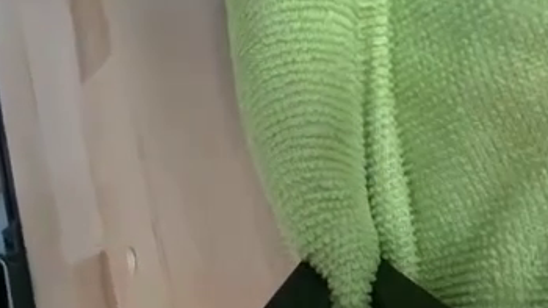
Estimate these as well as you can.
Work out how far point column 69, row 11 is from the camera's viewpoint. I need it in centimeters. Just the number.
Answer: 23.2
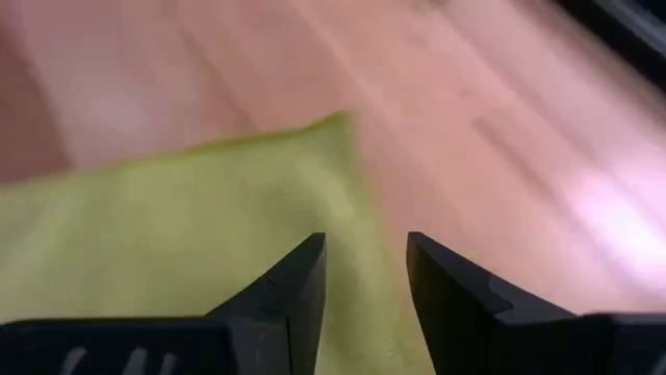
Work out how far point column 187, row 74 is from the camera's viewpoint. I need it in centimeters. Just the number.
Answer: 17.1
